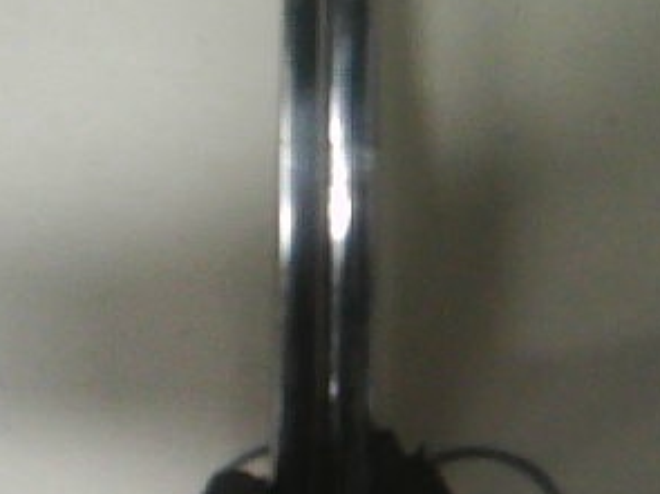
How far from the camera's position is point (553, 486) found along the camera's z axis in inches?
5.17

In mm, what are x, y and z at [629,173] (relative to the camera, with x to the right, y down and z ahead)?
(32, -8, 120)

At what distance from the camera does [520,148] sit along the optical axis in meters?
0.120

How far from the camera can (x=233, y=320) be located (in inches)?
5.04

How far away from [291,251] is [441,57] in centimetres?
2.6

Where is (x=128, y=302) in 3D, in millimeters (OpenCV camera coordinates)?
(-24, 7, 128)

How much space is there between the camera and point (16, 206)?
126mm

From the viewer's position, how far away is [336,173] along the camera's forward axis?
11.9 cm

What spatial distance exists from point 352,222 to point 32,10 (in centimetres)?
4.2

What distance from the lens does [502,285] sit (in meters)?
0.125

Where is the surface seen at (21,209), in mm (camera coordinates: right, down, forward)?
(-35, -4, 126)

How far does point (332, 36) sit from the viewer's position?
4.55 inches

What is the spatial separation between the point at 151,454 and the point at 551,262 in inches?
2.10

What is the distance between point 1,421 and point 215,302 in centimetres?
3.1

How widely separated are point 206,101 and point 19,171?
23mm

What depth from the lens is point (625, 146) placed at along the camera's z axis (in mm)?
119

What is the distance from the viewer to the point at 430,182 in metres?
0.122
